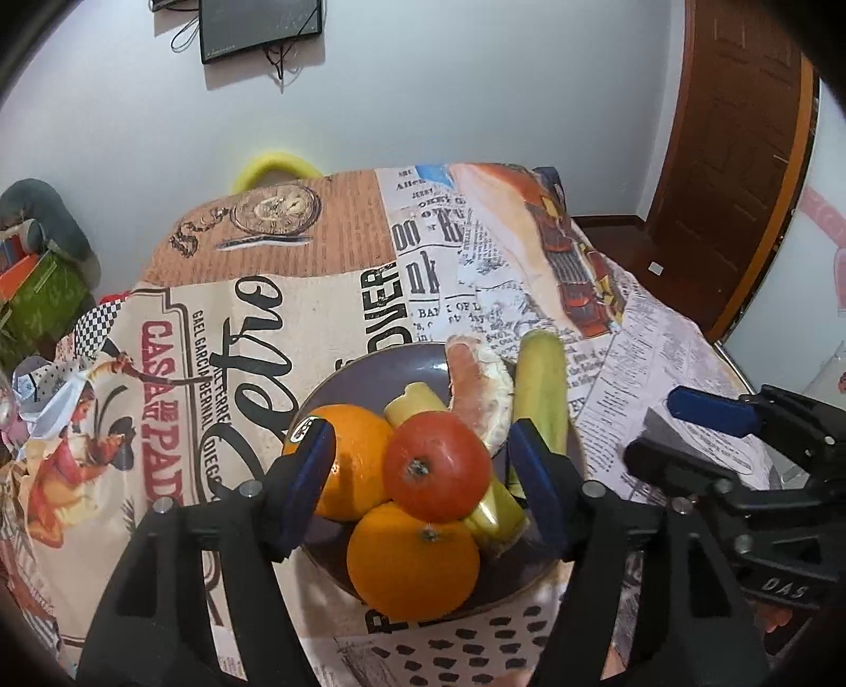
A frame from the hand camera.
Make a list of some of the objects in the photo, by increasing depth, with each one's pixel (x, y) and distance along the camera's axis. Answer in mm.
1. orange fruit: [404, 567]; 113 mm
2. red tomato: [435, 468]; 122 mm
3. green yellow banana: [498, 521]; 144 mm
4. orange fruit: [353, 486]; 146 mm
5. peeled grapefruit piece: [482, 386]; 217 mm
6. dark gray plate: [371, 381]; 233 mm
7. yellow ring: [265, 163]; 906 mm

